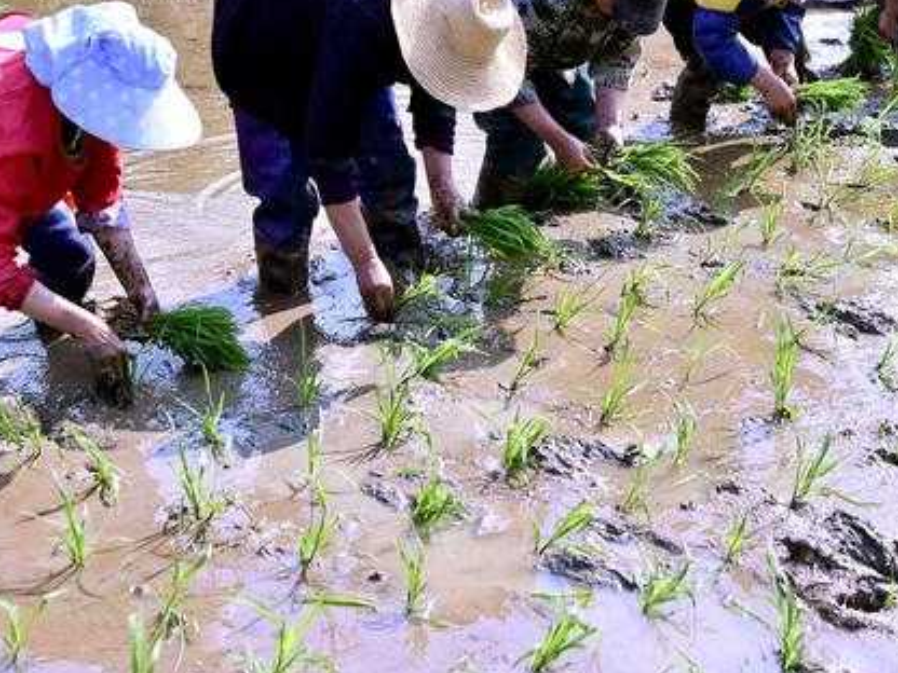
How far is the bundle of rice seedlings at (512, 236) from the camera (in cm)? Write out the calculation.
Edge pixels: (471, 209), (537, 266)
Actual size ≈ 27.0 cm
Size in the image = √((537 − 471)² + (266 − 209)²) = 87 px
Focal length ≈ 1390 px
Distance from the camera = focal length × actual size ÷ size in the image = 1390 × 27.0 ÷ 87 = 431.4 cm
